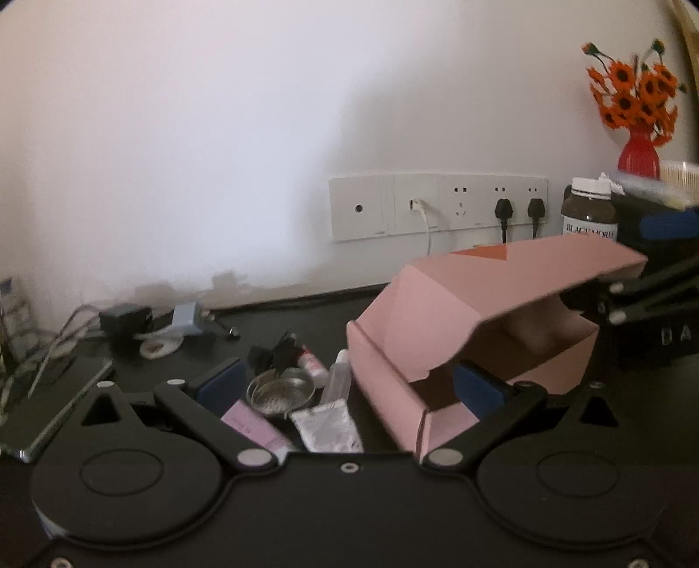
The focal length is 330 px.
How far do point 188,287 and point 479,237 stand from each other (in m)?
0.465

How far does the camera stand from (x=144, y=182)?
37.2 cm

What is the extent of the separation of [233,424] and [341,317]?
20.0 centimetres

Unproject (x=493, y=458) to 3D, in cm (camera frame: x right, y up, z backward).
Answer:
(2.9, -3.5, -5.5)

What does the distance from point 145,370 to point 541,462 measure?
1.143 feet

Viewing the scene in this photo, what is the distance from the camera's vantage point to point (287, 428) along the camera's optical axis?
0.208m

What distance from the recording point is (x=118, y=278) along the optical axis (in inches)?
15.69

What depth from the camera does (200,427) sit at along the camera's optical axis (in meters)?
0.068

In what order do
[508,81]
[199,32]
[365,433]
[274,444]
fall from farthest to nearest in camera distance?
[508,81] → [199,32] → [365,433] → [274,444]

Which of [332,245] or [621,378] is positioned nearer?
[621,378]

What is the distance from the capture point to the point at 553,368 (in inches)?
7.58

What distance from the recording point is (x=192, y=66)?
13.27 inches

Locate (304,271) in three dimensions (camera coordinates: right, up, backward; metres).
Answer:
(-0.065, 0.020, -0.467)

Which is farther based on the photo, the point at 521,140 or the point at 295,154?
the point at 521,140

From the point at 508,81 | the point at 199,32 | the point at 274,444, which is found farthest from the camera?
the point at 508,81

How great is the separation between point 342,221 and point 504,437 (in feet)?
1.352

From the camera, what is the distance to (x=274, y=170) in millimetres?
415

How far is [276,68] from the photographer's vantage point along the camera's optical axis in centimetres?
36.9

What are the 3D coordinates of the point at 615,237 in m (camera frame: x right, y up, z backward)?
(0.389, 0.068, -0.358)

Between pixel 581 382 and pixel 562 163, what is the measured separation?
1.635 feet

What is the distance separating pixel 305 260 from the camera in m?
0.463

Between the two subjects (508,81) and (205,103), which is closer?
(205,103)

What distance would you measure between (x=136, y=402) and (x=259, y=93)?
0.422 m
